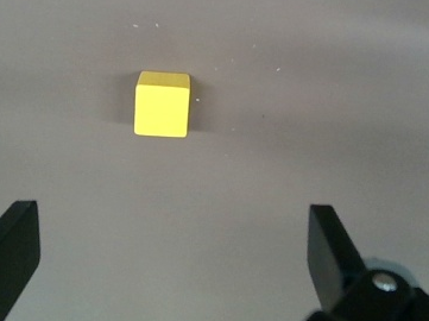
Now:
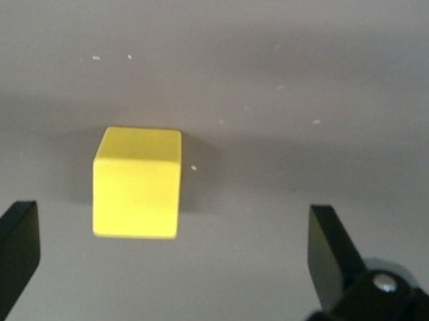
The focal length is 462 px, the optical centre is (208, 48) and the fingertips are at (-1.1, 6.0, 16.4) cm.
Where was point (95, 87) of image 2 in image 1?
[134, 44]
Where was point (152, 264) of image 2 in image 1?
[169, 165]
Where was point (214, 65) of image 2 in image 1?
[211, 32]
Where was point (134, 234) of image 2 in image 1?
[161, 133]
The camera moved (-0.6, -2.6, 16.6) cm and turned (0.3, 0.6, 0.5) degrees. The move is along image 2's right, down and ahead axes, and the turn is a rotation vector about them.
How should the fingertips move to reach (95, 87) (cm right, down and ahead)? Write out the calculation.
Match in image 1: (134, 44)
Lens distortion: small
Corrected for the turn = (134, 44) rotated by (-0.3, -0.6, -0.5) degrees = (129, 47)
Disparity in y = 47 - 87 = -40 px
Pixels from centre = 47 - 48 = -1 px
Depth = (focal length * move down - pixels from centre * move ahead) / disparity = (462 * (-2.6) - (-1) * 16.6) / (-40) = (-1201.2 - (-16.6)) / (-40) = -1184.6 / (-40) = 29.6 cm
Right of the camera = (x - centre x) * depth / focal length = (95 - 208) * 29.6 / 462 = -7.2 cm
Down from the camera = (y - centre y) * depth / focal length = (87 - 48) * 29.6 / 462 = 2.5 cm
From the fingertips = (right, down, depth) - fingertips = (-7.2, 2.5, 29.6) - (-1.1, 6.0, 16.4) = (-6.1, -3.5, 13.2) cm
Between the fingers? no
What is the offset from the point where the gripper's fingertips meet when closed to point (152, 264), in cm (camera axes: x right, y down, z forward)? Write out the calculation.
Match in image 1: (169, 165)
Lens distortion: small
Corrected for the turn = (169, 165) rotated by (-0.3, -0.6, -0.5) degrees = (165, 168)
Disparity in y = 168 - 264 = -96 px
Pixels from centre = 168 - 48 = 120 px
Depth = (focal length * move down - pixels from centre * move ahead) / disparity = (462 * (-2.6) - 120 * 16.6) / (-96) = (-1201.2 - 1992) / (-96) = -3193.2 / (-96) = 33.3 cm
Right of the camera ≈ -4.1 cm
Down from the camera ≈ 15.7 cm
From the fingertips = (right, down, depth) - fingertips = (-4.1, 15.7, 33.3) - (-1.1, 6.0, 16.4) = (-3.0, 9.7, 16.9) cm
Between the fingers? no
